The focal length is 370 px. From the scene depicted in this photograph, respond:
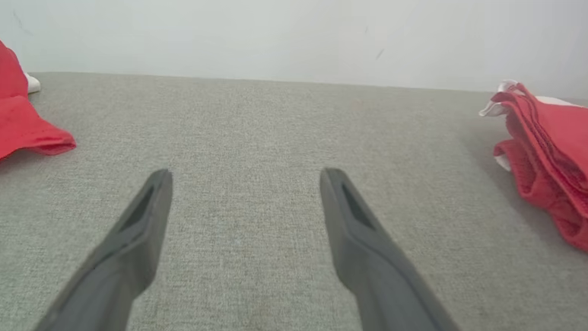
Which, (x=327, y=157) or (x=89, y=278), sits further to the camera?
(x=327, y=157)

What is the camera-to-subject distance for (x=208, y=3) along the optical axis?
55.1cm

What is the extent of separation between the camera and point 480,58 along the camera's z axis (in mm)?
673

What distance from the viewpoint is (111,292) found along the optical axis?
6.6 cm

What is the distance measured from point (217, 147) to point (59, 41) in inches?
17.07

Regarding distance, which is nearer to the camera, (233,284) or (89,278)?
(89,278)

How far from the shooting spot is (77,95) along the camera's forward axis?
35.5 cm

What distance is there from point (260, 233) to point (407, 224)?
99 mm

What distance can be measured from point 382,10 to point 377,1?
17 millimetres

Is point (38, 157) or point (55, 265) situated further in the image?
point (38, 157)

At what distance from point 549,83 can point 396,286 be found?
0.803 meters

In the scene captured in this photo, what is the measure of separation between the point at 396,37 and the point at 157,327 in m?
0.590

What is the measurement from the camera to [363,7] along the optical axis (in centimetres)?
59.6

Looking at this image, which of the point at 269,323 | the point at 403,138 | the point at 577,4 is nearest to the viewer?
the point at 269,323

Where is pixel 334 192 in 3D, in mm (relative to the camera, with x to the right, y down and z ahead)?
(11, 7, 100)

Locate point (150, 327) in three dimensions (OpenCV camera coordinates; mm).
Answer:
(-71, 81, 173)

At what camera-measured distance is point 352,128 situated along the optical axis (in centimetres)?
35.2

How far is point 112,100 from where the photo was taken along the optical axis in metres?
0.352

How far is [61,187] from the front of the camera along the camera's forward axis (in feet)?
0.770

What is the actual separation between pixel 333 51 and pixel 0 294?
0.567 metres

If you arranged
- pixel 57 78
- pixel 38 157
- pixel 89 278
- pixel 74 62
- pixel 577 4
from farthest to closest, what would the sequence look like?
1. pixel 577 4
2. pixel 74 62
3. pixel 57 78
4. pixel 38 157
5. pixel 89 278

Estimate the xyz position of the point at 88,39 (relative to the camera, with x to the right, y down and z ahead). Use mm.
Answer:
(-326, -202, 544)

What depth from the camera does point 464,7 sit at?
62.2 cm
